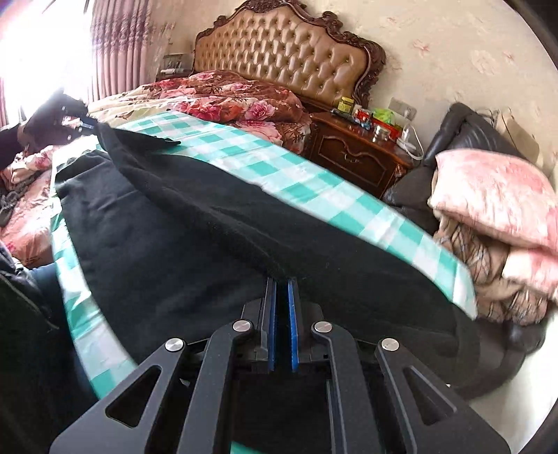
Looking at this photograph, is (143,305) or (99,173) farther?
(99,173)

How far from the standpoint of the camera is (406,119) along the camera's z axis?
1.05m

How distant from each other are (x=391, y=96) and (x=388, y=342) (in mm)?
1483

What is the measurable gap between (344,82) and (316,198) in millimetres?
1177

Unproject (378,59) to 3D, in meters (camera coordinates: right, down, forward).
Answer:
(0.599, -1.053, 0.888)

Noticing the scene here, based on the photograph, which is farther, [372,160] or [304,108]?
[304,108]

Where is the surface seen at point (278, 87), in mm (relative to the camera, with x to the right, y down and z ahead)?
(-16, -1007, 1257)

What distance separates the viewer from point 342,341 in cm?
7.2

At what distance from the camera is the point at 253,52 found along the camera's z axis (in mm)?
1378

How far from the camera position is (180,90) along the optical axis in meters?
1.17

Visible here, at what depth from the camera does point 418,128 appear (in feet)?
3.36

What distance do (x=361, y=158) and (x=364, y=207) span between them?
65.5cm

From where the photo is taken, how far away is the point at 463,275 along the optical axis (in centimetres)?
34.3

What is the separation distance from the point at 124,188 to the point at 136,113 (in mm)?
717

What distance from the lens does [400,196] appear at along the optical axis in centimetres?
56.4

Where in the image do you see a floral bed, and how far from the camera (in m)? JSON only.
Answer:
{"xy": [223, 98], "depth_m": 1.012}

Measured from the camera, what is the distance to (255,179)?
43.9cm

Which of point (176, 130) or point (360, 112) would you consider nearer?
point (176, 130)
